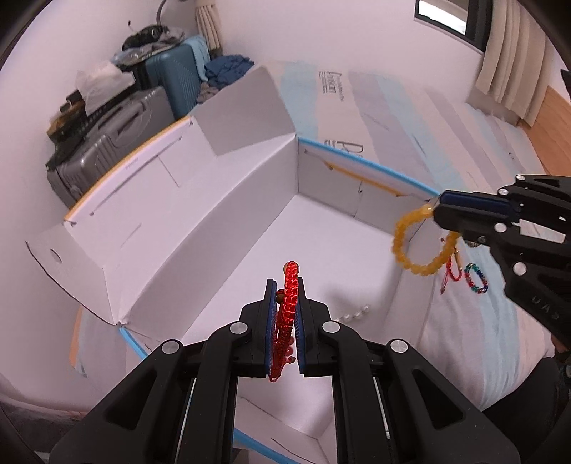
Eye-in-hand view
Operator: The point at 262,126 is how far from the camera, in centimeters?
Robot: 32.5cm
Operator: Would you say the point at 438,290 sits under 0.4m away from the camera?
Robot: yep
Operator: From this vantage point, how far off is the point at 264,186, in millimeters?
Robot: 289mm
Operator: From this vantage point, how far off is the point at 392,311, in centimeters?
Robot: 25.1cm
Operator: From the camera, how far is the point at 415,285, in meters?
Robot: 0.212m
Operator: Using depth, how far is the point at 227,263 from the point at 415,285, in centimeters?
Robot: 23.8cm
